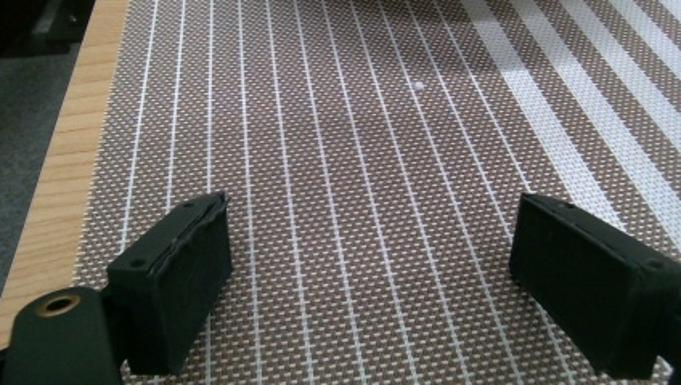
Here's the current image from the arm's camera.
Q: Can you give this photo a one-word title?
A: Stripes
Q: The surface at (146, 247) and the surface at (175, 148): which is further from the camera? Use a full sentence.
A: Between the surface at (146, 247) and the surface at (175, 148), the object deeper in the scene is the surface at (175, 148).
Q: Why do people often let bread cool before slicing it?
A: Cooling lets the crumb set so the bread cuts cleanly instead of turning gummy.
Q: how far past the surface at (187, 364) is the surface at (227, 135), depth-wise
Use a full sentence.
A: How much farther the surface at (227, 135) is than the surface at (187, 364) from the camera: 3.6 cm.
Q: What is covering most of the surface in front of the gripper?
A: A striped woven mat
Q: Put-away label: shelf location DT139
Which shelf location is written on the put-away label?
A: DT139
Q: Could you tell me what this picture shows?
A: Two dark gripper fingers reach over a brown and white striped woven mat lying on a light wooden surface.
